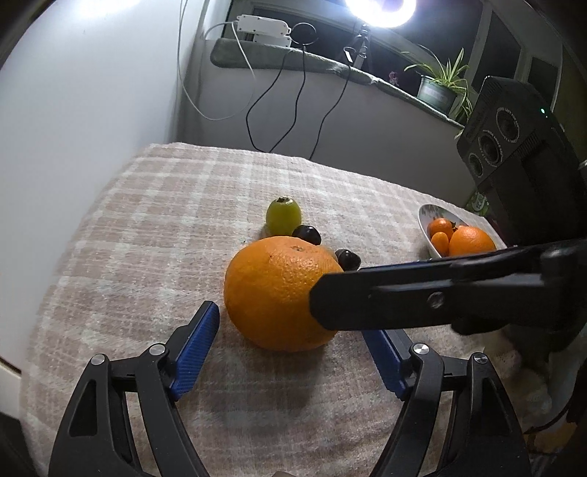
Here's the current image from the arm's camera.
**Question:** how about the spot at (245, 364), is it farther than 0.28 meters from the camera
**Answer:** No

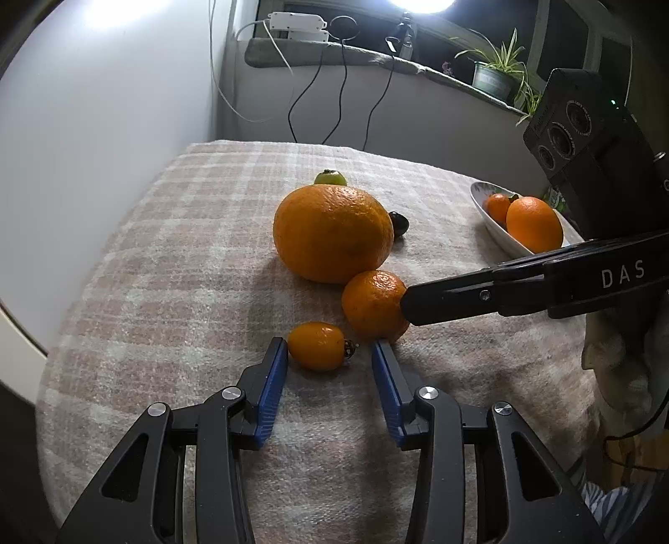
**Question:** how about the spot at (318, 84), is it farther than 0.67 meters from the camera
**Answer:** No

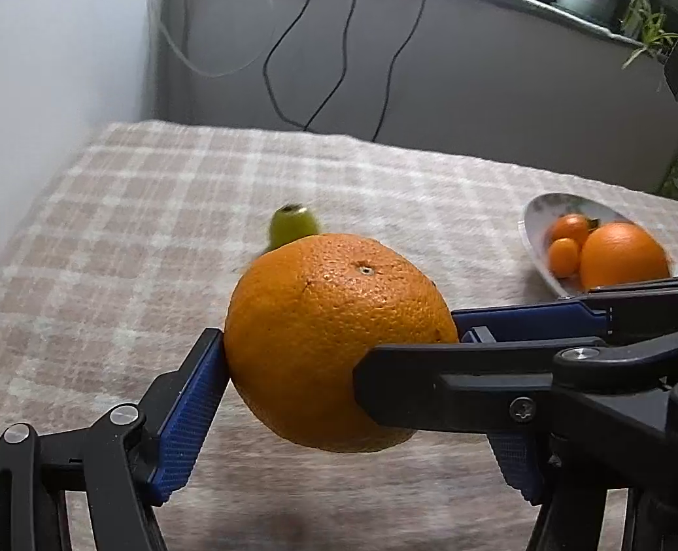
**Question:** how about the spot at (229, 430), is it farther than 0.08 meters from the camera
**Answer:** Yes

